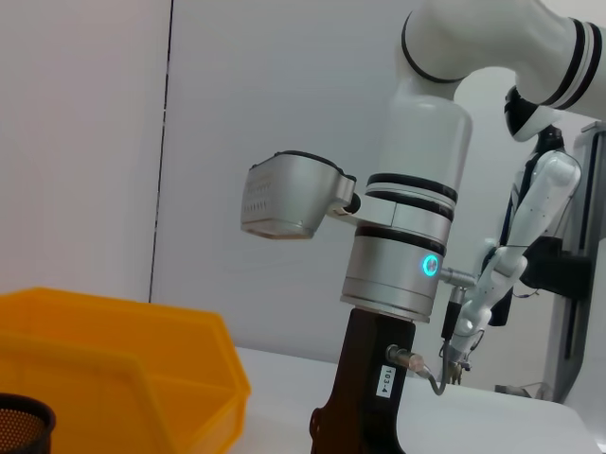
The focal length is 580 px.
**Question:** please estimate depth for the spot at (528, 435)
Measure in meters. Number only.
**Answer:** 0.587

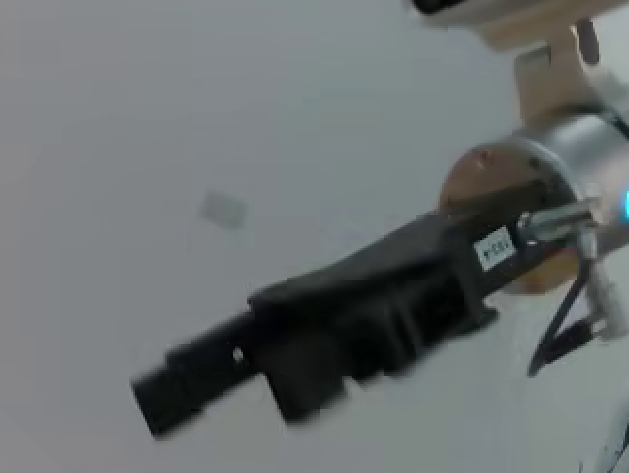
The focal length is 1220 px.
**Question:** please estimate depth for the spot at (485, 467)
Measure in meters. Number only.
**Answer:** 0.782

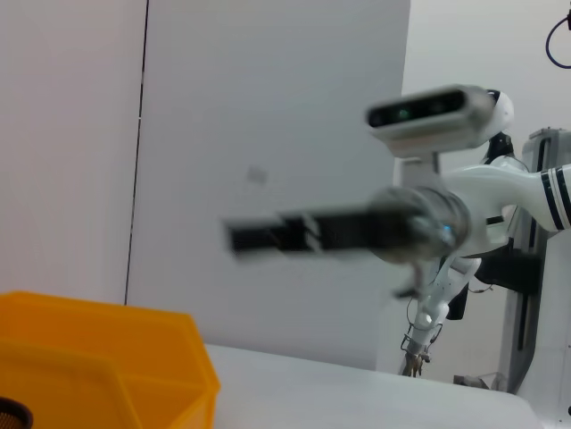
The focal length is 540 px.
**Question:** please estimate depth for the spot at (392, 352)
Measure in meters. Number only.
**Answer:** 2.166

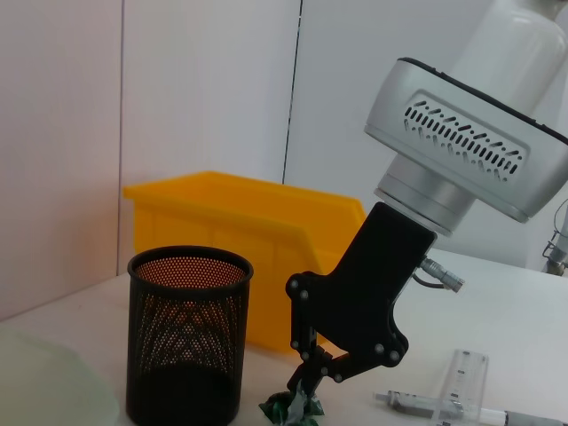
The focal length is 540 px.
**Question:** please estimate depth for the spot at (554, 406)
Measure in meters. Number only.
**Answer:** 0.424

